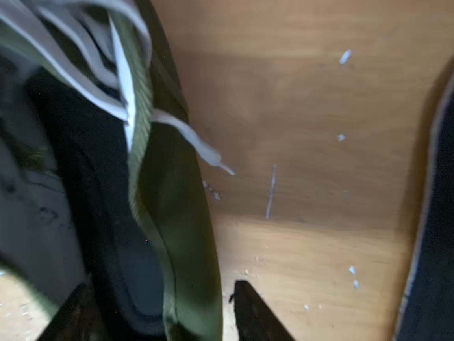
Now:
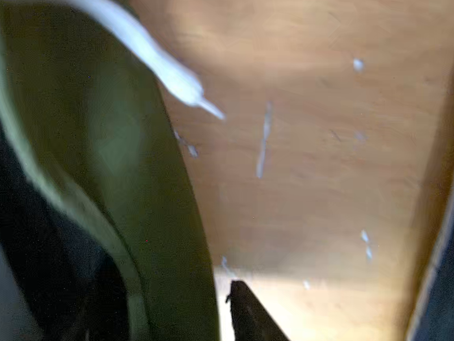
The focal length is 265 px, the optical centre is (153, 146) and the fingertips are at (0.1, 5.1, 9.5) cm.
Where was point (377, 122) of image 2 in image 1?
[357, 181]
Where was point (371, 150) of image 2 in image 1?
[353, 200]
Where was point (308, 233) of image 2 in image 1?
[306, 264]
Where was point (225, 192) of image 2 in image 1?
[241, 228]
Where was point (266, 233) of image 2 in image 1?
[273, 262]
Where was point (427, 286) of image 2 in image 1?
[402, 312]
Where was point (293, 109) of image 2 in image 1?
[293, 168]
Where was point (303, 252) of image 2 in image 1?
[302, 279]
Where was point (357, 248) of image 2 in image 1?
[347, 280]
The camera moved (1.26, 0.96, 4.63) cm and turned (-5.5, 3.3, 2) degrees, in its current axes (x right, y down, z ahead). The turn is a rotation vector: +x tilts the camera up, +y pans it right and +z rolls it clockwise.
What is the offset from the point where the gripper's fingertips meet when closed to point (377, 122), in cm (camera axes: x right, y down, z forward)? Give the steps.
Match in image 1: (357, 181)
Lens distortion: small
Corrected for the turn = (357, 181) rotated by (5.5, -3.3, -2) degrees = (333, 148)
Parallax in x = 333 - 377 = -44 px
Pixels from centre = 333 - 153 = 180 px
Depth = (focal length × move right - pixels from centre × move ahead) / parallax = (265 × 1.26 - 180 × 4.63) / (-44) = (333.9 - 833.4) / (-44) = -499.5 / (-44) = 11.4 cm
Right of the camera = (x - centre x) × depth / focal length = (377 - 153) × 11.4 / 265 = 9.6 cm
Down from the camera = (y - centre y) × depth / focal length = (122 - 146) × 11.4 / 265 = -1.0 cm
Offset = (right, down, depth) - fingertips = (9.6, -1.0, 11.4) - (0.1, 5.1, 9.5) = (9.5, -6.1, 1.9) cm
Would closing now pinch that exact spot? no
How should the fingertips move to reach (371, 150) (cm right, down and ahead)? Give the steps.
Match in image 1: (353, 200)
Lens distortion: small
Corrected for the turn = (353, 200) rotated by (5.5, -3.3, -2) degrees = (329, 166)
Parallax in x = 329 - 371 = -42 px
Pixels from centre = 329 - 153 = 176 px
Depth = (focal length × move right - pixels from centre × move ahead) / parallax = (265 × 1.26 - 176 × 4.63) / (-42) = (333.9 - 814.88) / (-42) = -480.98 / (-42) = 11.5 cm
Right of the camera = (x - centre x) × depth / focal length = (371 - 153) × 11.5 / 265 = 9.5 cm
Down from the camera = (y - centre y) × depth / focal length = (150 - 146) × 11.5 / 265 = 0.2 cm
Offset = (right, down, depth) - fingertips = (9.5, 0.2, 11.5) - (0.1, 5.1, 9.5) = (9.4, -4.9, 2.0) cm
Would closing now pinch that exact spot? no
